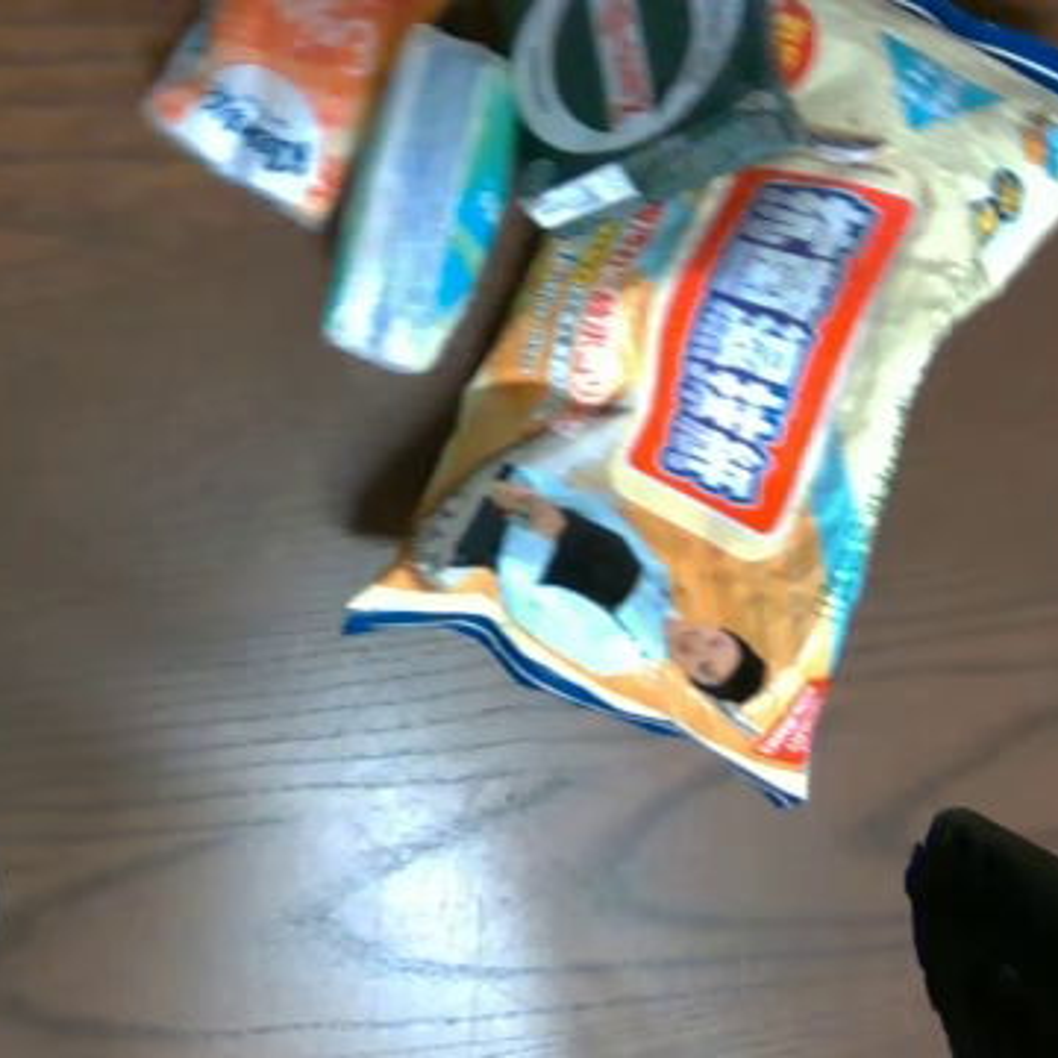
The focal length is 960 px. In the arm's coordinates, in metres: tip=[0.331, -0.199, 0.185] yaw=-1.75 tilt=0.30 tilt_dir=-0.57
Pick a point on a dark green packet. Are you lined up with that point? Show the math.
Dark green packet: at (648, 74)
Going straight down, the gripper lands at: (362, 528)
Gap right in the image: about 0.063 m
Gap up in the image: about 0.113 m
Image right, in the arm's axes = (cos(yaw), sin(yaw)) = (cos(-1.75), sin(-1.75)) = (-0.178, -0.984)
Image up, in the arm's axes = (-sin(yaw), cos(yaw)) = (0.984, -0.178)
Move = gap right * image right + gap up * image up = 0.063 * (-0.178, -0.984) + 0.113 * (0.984, -0.178) = (0.100, -0.082) m
New position = tip + move = (0.331, -0.199) + (0.100, -0.082) = (0.431, -0.281) m
Distance to move = sqrt(0.100^2 + (-0.082)^2) = 0.129 m
Lined up (within 0.02 m)? 0.129 >= 0.02, so no
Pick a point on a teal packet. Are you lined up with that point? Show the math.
Teal packet: at (424, 216)
Going straight down, the gripper lands at: (362, 528)
Gap right in the image: about 0.013 m
Gap up in the image: about 0.082 m
Image right, in the arm's axes = (cos(yaw), sin(yaw)) = (cos(-1.75), sin(-1.75)) = (-0.178, -0.984)
Image up, in the arm's axes = (-sin(yaw), cos(yaw)) = (0.984, -0.178)
Move = gap right * image right + gap up * image up = 0.013 * (-0.178, -0.984) + 0.082 * (0.984, -0.178) = (0.078, -0.027) m
New position = tip + move = (0.331, -0.199) + (0.078, -0.027) = (0.409, -0.226) m
Distance to move = sqrt(0.078^2 + (-0.027)^2) = 0.083 m
Lined up (within 0.02 m)? 0.083 >= 0.02, so no
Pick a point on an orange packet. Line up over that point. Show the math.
Orange packet: at (268, 83)
Going straight down, the gripper lands at: (362, 528)
Gap right in the image: about -0.023 m
Gap up in the image: about 0.114 m
Image right, in the arm's axes = (cos(yaw), sin(yaw)) = (cos(-1.75), sin(-1.75)) = (-0.178, -0.984)
Image up, in the arm's axes = (-sin(yaw), cos(yaw)) = (0.984, -0.178)
Move = gap right * image right + gap up * image up = -0.023 * (-0.178, -0.984) + 0.114 * (0.984, -0.178) = (0.116, 0.002) m
New position = tip + move = (0.331, -0.199) + (0.116, 0.002) = (0.447, -0.197) m
Distance to move = sqrt(0.116^2 + 0.002^2) = 0.116 m
Lined up before moving (within 0.02 m)? 0.116 >= 0.02, so no
